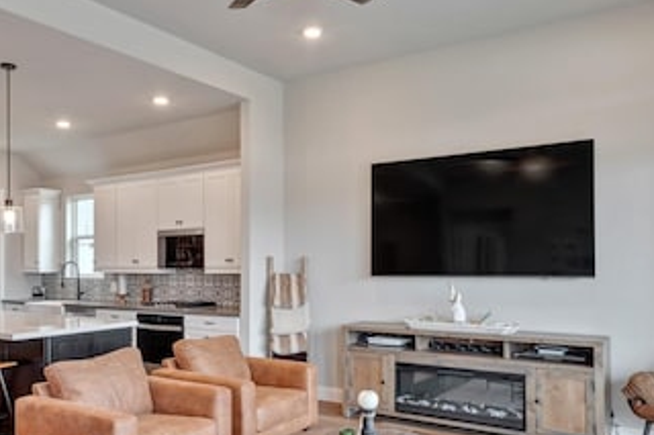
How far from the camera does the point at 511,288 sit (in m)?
5.06

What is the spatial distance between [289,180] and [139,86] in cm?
171

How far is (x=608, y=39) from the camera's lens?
479 centimetres

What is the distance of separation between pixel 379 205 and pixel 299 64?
1.49 meters

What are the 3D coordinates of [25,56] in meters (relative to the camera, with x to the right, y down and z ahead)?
(-2.28, -1.22, 4.55)

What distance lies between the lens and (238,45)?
17.1 feet

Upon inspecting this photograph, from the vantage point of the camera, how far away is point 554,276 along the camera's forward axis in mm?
4837

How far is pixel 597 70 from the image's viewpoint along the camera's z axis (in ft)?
15.8

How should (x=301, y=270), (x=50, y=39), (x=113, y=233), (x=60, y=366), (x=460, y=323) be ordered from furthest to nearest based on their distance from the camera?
(x=113, y=233) > (x=301, y=270) > (x=460, y=323) > (x=50, y=39) > (x=60, y=366)

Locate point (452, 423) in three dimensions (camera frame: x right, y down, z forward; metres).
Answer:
(0.96, 1.61, 4.83)

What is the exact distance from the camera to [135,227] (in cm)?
715

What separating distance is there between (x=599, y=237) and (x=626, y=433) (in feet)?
4.63

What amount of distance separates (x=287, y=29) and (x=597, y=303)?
3.11m

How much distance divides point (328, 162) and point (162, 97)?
1.69m

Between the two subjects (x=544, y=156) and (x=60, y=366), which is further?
(x=544, y=156)

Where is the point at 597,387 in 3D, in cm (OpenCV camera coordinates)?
(179, 114, 424)

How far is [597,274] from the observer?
4708mm

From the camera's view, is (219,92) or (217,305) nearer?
(219,92)

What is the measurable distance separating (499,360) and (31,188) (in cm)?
671

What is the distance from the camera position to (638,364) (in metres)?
4.54

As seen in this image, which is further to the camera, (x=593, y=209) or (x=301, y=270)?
(x=301, y=270)

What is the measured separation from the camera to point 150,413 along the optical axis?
3.58m

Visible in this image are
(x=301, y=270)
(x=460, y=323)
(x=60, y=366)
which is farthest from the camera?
(x=301, y=270)
